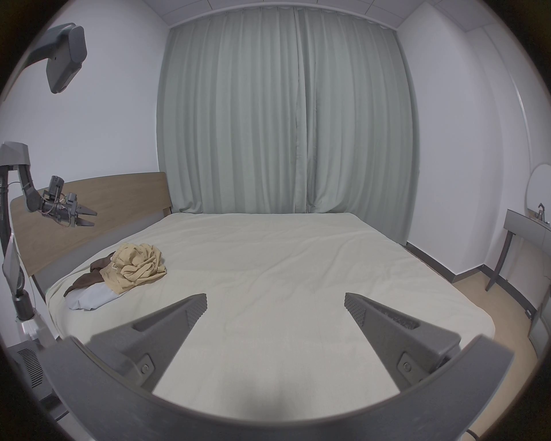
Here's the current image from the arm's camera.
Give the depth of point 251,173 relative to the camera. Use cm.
about 138.3 cm
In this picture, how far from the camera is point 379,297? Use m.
about 0.397 m
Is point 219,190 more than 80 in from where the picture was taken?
no
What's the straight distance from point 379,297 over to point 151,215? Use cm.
about 178.8 cm
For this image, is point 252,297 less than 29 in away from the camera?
yes
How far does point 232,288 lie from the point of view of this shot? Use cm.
about 48.3 cm
